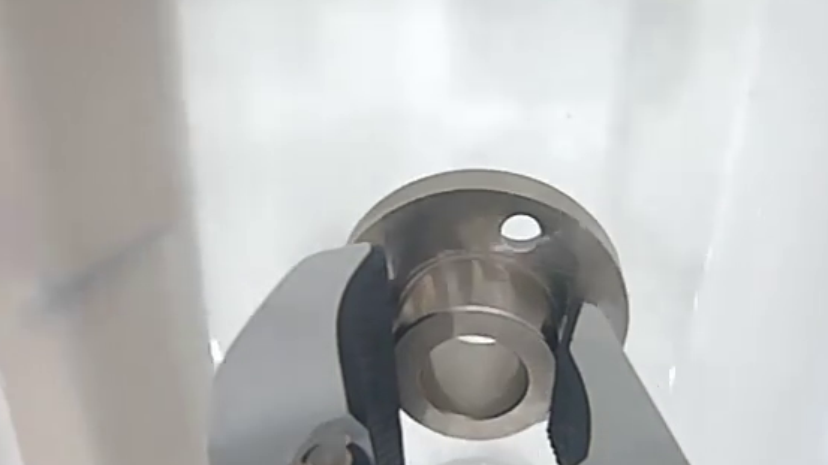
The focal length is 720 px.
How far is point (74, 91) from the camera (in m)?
0.182
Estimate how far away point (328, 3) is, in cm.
20.8
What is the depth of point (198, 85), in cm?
22.3
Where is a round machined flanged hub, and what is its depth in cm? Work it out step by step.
Position in the image: (493, 257)
Endpoints: (460, 172), (537, 420)
Apparent size = √((537 - 460)² + (420 - 172)²) = 260 px
Physical size ≈ 5.0 cm
Depth = focal length · physical size / apparent size = 720 · 5.0 / 260 = 13.8 cm
